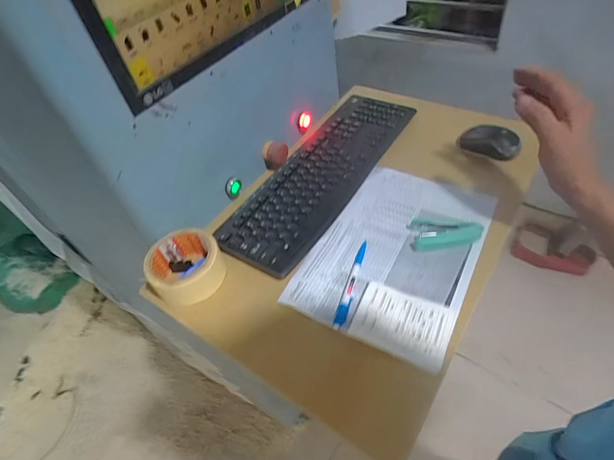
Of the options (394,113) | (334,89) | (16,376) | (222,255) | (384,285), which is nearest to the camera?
(384,285)

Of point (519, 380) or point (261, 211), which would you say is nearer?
point (261, 211)

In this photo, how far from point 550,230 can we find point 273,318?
1660mm

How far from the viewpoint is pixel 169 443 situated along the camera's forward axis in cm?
143.7

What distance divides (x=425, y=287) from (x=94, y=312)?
1.786m

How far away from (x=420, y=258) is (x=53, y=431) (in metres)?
1.702

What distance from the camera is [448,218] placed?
1.781 feet

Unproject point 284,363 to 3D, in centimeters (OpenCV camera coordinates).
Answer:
(-2.7, 15.6, 43.9)

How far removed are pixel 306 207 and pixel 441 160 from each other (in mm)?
258

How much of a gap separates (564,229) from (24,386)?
2454 millimetres

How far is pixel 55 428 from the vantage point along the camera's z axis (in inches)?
59.12

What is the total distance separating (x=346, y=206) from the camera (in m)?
0.581

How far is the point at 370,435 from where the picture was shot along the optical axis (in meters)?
0.385

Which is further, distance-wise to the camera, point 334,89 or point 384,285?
point 334,89

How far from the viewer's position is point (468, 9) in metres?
1.309

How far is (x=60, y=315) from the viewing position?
174.0cm

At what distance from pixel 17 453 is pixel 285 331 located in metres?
1.646

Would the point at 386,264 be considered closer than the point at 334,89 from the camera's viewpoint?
Yes

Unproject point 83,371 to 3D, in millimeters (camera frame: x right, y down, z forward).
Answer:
(-1014, 641, 1704)

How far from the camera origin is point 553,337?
1.484 m

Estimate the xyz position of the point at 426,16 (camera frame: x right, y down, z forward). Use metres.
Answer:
(0.507, -0.906, 1.593)

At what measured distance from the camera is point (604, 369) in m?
1.390

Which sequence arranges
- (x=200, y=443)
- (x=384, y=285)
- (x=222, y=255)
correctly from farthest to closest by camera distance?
(x=200, y=443) → (x=222, y=255) → (x=384, y=285)
